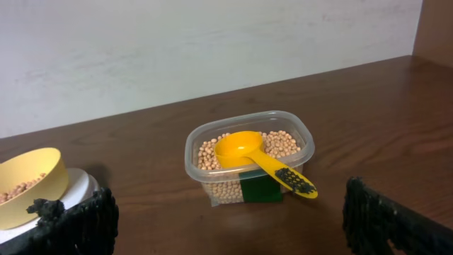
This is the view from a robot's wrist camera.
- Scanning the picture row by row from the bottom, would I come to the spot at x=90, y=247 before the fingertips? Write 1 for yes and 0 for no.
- 1.
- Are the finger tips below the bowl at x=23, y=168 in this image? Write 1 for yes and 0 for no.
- 1.
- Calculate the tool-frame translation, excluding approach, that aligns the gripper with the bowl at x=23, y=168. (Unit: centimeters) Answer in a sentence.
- In gripper coordinates, pointing the fingers straight at the bowl at x=23, y=168 calls for a shift of 30.4 cm to the left and 12.9 cm down.
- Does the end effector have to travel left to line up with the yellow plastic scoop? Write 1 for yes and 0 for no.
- 0
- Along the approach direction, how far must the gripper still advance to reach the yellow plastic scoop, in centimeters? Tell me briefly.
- 20.5 cm more.
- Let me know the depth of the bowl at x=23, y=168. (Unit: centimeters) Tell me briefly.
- Approximately 34.1 cm.
